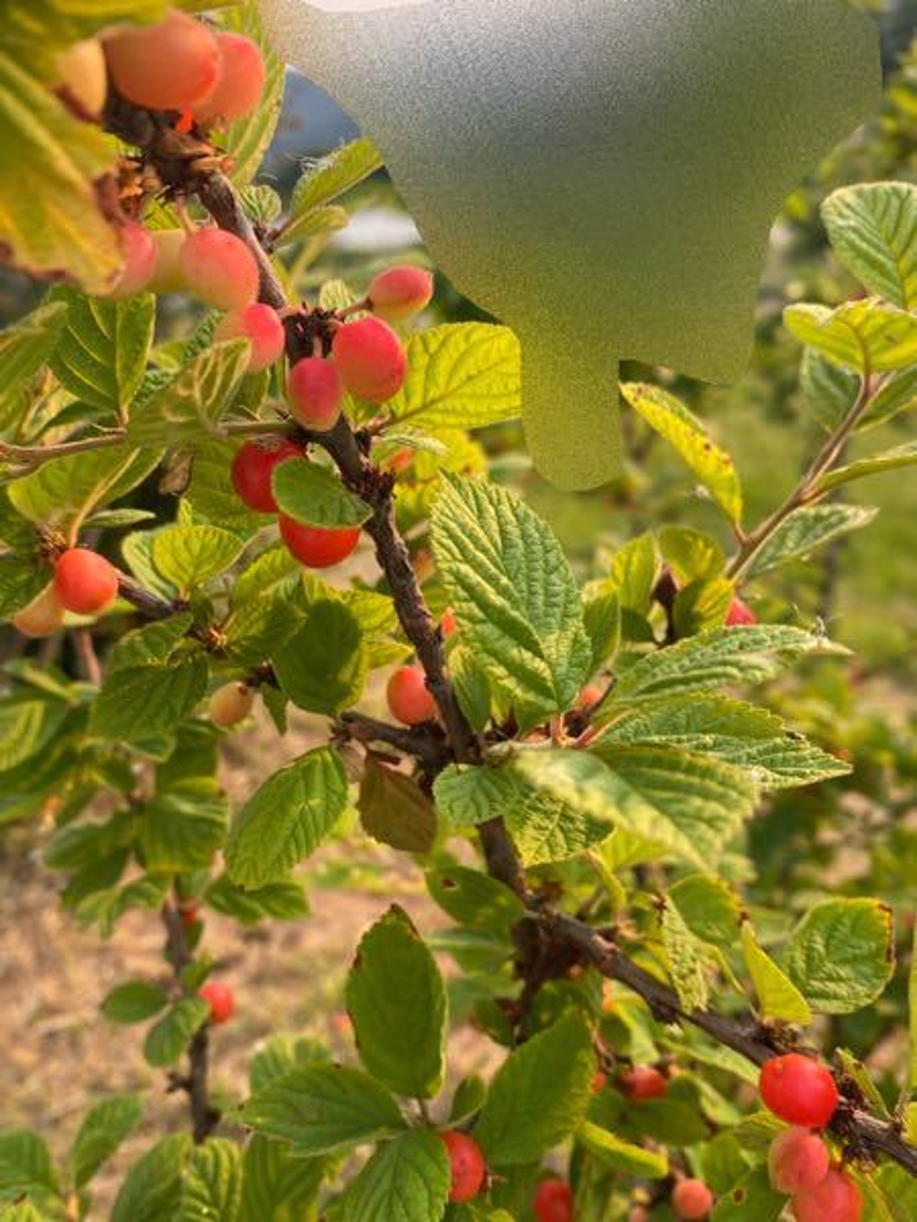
Relative to the ripe red cherry-like fruit located at (x=164, y=62), the green leaf located at (x=512, y=597) is further back by 54 millimetres.
The cluster of berries located at (x=805, y=1143) lies at a distance from the ripe red cherry-like fruit located at (x=164, y=62) of about 196 millimetres.
The camera is separated from the cluster of berries located at (x=805, y=1143) by 291 millimetres.
The spot at pixel (x=712, y=280) lies at a distance from the green leaf located at (x=512, y=597) of about 56 millimetres.
Along the camera's viewing axis, the spot at pixel (x=673, y=110) is 253 millimetres out.
Along the camera's viewing axis, the spot at pixel (x=492, y=115) is 247 millimetres out.
The distance of the spot at pixel (x=492, y=115) from the spot at pixel (x=673, y=110) is about 27 millimetres.
